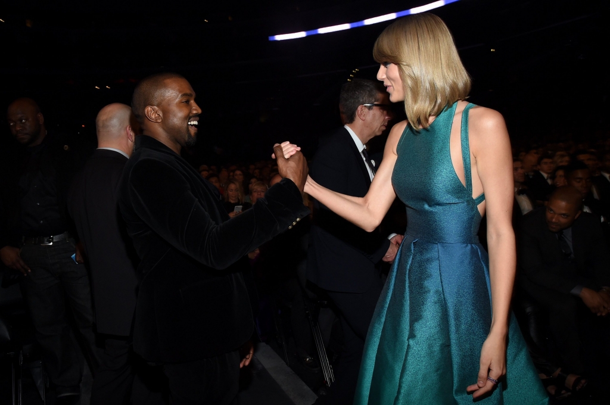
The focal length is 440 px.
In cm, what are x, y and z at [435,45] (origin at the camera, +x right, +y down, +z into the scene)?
(43, -52, 144)

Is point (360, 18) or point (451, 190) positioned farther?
point (360, 18)

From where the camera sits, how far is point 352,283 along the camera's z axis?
246 cm

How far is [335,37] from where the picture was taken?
1648cm

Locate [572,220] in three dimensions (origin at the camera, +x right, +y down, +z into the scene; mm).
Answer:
(2066, 136, 3375)

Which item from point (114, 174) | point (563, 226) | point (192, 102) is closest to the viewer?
point (192, 102)

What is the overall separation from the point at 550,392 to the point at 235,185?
3.95 metres

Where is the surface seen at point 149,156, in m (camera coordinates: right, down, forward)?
(-0.53, -0.15, 1.48)

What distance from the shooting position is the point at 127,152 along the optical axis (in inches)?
104

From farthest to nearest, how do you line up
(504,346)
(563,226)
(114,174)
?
(563,226) > (114,174) > (504,346)

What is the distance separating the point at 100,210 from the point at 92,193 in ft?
0.35

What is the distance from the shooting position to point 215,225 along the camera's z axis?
1.42m

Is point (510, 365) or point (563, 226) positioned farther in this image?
point (563, 226)

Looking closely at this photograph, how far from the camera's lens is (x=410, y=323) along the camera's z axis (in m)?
1.45

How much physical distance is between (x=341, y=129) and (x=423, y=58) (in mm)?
1260

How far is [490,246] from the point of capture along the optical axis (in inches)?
53.2

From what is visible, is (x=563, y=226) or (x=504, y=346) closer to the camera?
(x=504, y=346)

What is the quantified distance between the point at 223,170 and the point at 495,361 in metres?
7.52

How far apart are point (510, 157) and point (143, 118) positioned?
4.36 feet

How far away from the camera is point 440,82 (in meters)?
1.45

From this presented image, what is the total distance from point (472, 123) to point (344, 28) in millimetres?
14689

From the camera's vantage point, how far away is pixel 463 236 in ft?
4.75

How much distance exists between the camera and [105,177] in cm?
247
